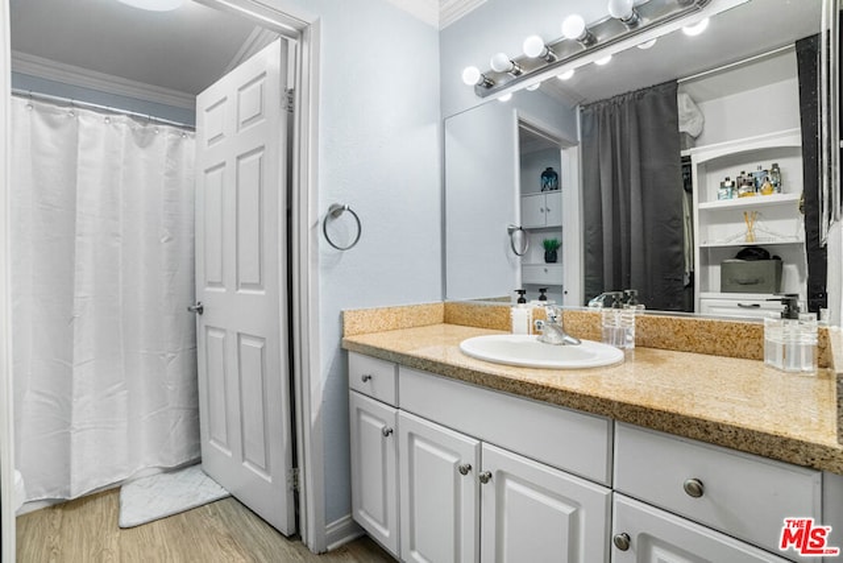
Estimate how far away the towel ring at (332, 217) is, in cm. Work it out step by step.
Edges: (341, 203), (341, 251)
True size ≈ 17.9 cm
Size in pixels = 251 - 203 = 48 px
Focal length ≈ 430 px
Depth = focal length * true size / size in pixels = 430 * 17.9 / 48 = 160.4 cm
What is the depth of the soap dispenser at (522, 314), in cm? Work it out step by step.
Edges: (521, 288), (521, 334)
True size ≈ 17.7 cm
Size in pixels = 334 - 288 = 46 px
Depth = focal length * true size / size in pixels = 430 * 17.7 / 46 = 165.5 cm
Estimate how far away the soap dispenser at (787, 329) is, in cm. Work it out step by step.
Edges: (790, 295), (790, 371)
True size ≈ 18.7 cm
Size in pixels = 371 - 295 = 76 px
Depth = focal length * true size / size in pixels = 430 * 18.7 / 76 = 105.8 cm
